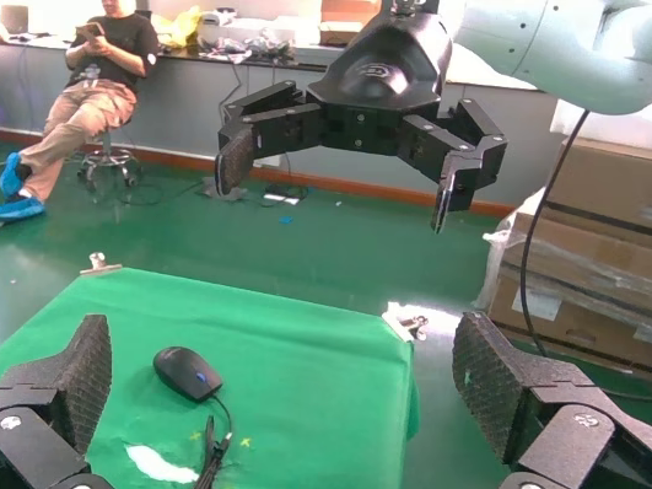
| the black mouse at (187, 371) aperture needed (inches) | 2 |
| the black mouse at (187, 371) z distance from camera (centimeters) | 72 |
